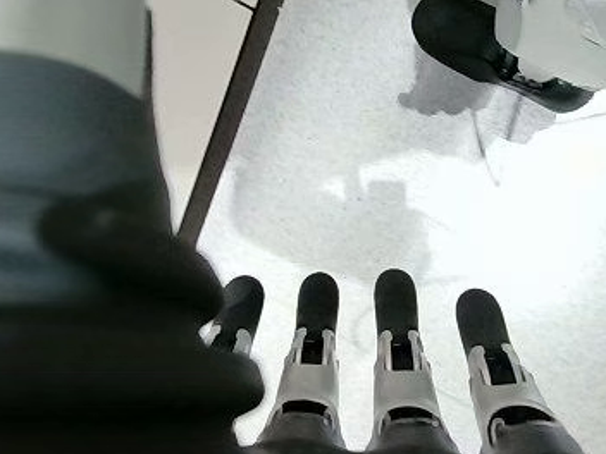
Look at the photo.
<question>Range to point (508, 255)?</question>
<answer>52.9 cm</answer>
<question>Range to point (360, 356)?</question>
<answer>58.4 cm</answer>
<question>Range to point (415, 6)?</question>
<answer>52.2 cm</answer>
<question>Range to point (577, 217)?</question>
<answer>50.8 cm</answer>
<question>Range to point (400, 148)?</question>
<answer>54.4 cm</answer>
